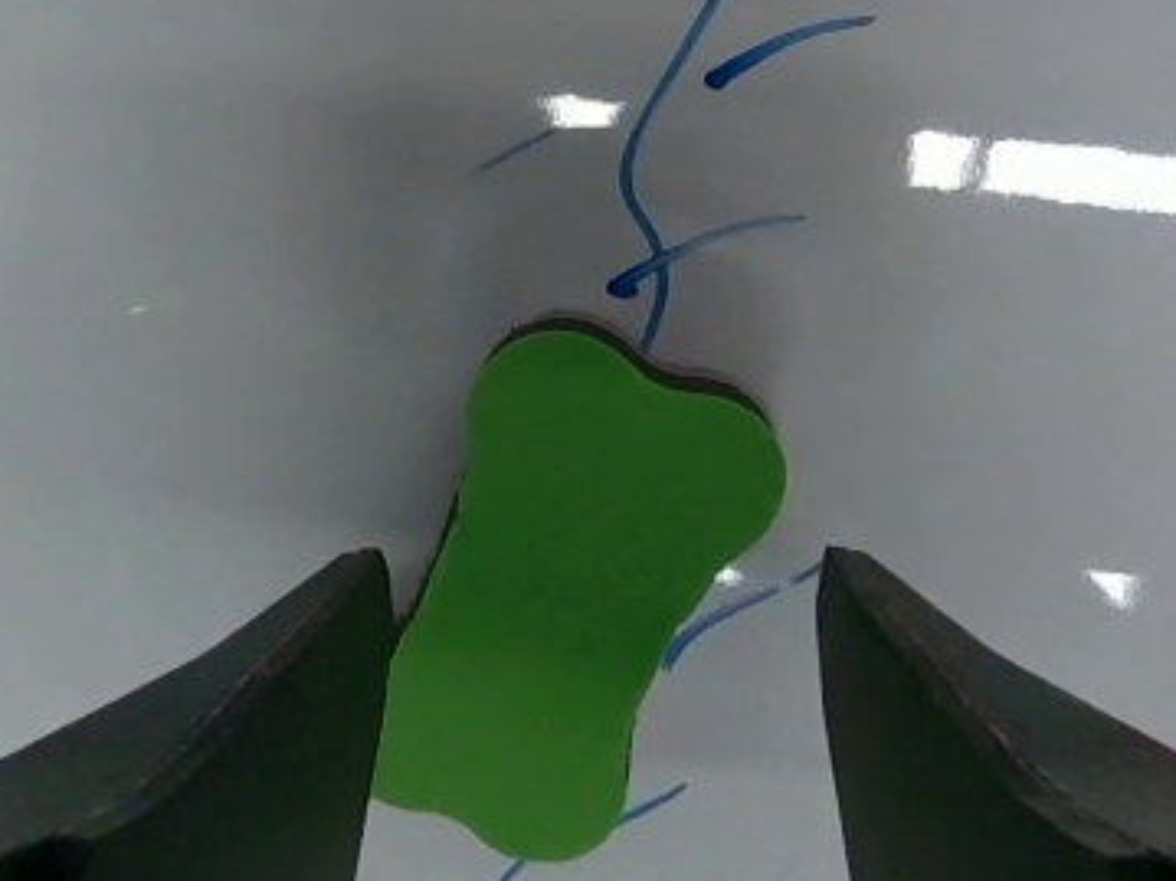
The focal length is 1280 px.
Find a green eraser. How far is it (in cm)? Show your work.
Pixel: (584, 623)
Endpoints: (455, 820), (662, 367)
Span in pixels = √((662 − 455)² + (820 − 367)²) = 498 px
Real span ≈ 6.9 cm
Depth = focal length × real span ÷ span in pixels = 1280 × 6.9 ÷ 498 = 17.7 cm
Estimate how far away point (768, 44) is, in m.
0.159
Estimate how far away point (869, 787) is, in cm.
12.5
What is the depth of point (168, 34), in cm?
16.5
